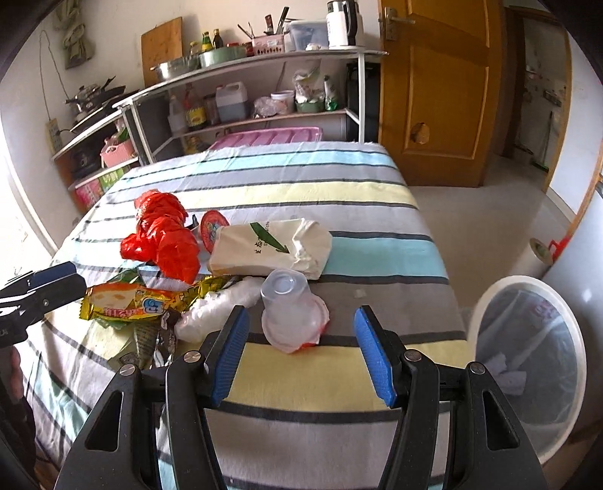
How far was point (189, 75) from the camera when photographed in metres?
0.633

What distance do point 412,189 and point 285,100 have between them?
0.846 meters

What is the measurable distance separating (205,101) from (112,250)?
1.140m

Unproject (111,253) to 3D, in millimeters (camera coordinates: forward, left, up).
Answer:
(233, 248, 0)

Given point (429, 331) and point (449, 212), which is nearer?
point (429, 331)

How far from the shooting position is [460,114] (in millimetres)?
851

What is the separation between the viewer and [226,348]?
0.271 feet

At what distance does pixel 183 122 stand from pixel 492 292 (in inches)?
55.67

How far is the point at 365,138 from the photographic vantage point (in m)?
1.068

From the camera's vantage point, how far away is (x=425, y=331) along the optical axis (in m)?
0.141

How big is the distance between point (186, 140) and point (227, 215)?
48.86 inches

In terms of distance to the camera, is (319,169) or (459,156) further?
(459,156)

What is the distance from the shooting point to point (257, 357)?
0.466ft

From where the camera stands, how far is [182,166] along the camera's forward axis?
38.3 centimetres

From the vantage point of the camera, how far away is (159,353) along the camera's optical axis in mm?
132

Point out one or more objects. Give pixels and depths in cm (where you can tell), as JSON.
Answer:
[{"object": "yellow wrapper", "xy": [132, 302], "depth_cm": 13.7}, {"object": "red bag", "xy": [166, 238], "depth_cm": 15.0}, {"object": "bin", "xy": [528, 362]}, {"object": "clear cup", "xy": [290, 309]}, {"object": "striped table", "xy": [339, 196], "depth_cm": 26.0}, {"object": "tissue pack", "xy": [268, 249], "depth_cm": 17.9}]

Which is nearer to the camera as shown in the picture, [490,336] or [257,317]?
[257,317]

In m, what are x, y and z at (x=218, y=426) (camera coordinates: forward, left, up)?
(0.108, 0.050, -0.107)
